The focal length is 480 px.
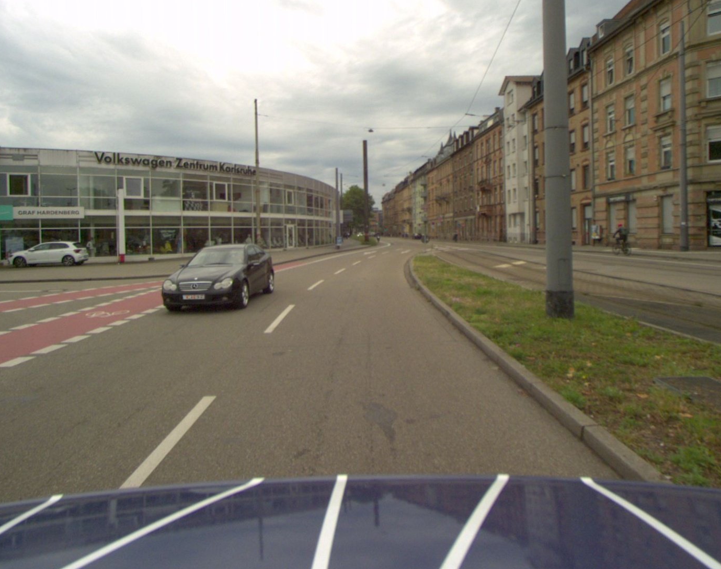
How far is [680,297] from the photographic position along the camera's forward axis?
11465 mm

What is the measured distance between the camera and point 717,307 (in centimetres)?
1009

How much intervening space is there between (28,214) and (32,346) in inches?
1013

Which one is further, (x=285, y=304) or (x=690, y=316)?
(x=285, y=304)

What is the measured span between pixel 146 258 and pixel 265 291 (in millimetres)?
22473

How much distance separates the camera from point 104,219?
3122 cm

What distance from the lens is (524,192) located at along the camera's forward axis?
169ft

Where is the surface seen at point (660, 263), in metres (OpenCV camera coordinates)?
(13.53, -1.02, 22.27)

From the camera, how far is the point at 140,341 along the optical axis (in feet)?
26.3

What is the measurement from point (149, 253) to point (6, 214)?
8771 mm

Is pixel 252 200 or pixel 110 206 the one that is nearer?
pixel 110 206

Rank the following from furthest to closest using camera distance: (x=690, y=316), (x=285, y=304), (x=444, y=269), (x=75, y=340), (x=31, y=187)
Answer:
(x=31, y=187)
(x=444, y=269)
(x=285, y=304)
(x=690, y=316)
(x=75, y=340)

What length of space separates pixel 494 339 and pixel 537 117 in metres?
47.5

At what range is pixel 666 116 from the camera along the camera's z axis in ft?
94.9

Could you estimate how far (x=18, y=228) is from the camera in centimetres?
3276

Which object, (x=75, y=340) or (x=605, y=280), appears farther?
(x=605, y=280)

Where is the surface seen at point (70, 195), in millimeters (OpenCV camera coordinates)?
(-21839, -6664, 34234)

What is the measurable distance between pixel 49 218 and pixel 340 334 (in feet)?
93.9

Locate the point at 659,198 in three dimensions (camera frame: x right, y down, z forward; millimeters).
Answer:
(18502, -5480, 30146)

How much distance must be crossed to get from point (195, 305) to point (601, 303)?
8706 millimetres

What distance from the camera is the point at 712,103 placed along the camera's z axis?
26.1 m

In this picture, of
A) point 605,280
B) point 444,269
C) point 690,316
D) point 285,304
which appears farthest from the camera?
point 444,269

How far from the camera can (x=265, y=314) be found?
1030cm
